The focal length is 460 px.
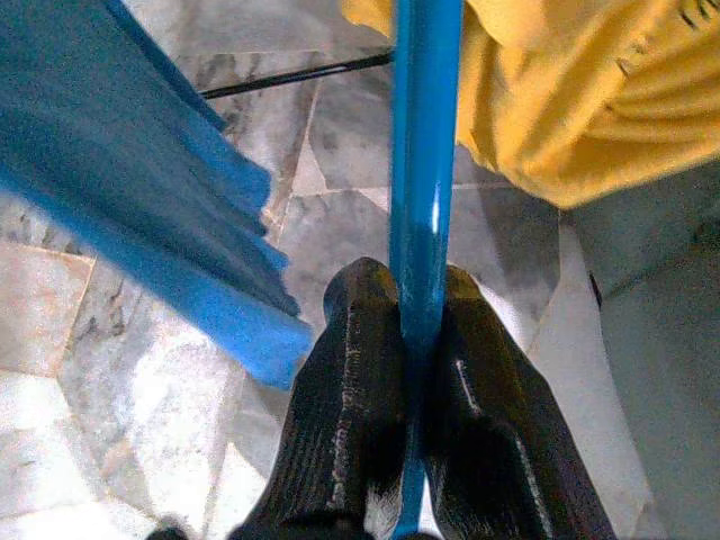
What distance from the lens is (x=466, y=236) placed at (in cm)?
84.2

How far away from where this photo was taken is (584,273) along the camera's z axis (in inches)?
32.65

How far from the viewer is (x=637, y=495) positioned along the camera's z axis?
0.701 m

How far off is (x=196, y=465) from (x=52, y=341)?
31.6 cm

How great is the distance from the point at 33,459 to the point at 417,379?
2.699ft

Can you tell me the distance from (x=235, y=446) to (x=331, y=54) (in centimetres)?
70.1

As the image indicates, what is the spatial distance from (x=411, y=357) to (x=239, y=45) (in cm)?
90.6

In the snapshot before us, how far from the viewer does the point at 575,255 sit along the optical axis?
843 mm

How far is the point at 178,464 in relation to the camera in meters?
0.679

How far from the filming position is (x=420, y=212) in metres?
0.066

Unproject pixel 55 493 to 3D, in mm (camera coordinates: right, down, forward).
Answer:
(-438, 331, 659)

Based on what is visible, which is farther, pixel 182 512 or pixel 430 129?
pixel 182 512

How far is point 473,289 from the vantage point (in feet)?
0.259

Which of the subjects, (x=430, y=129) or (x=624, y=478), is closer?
(x=430, y=129)

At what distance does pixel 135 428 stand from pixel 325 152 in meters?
0.577

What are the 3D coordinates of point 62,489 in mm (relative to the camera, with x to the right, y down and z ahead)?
(-430, 327, 661)

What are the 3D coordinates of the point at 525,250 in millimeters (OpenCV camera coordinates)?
(308, -26, 841)

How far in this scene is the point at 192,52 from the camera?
2.729 feet

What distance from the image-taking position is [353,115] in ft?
2.953

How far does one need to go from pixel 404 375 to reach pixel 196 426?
0.721m

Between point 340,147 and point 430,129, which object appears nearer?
point 430,129
